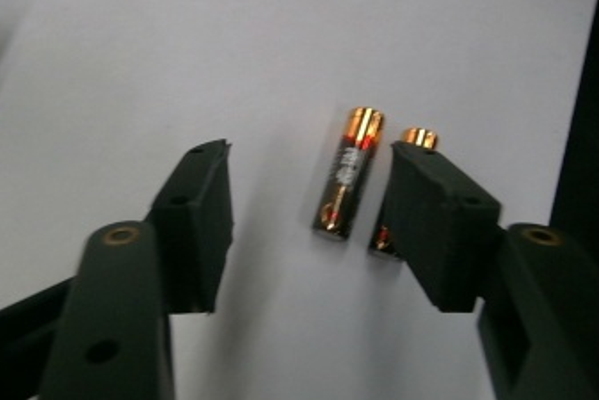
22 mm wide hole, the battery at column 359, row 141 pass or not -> Yes
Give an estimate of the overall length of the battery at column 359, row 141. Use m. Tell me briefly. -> From one end to the other, the battery at column 359, row 141 is roughly 0.050 m.
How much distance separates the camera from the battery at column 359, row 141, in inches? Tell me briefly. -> The battery at column 359, row 141 sits 5.5 in from the camera.
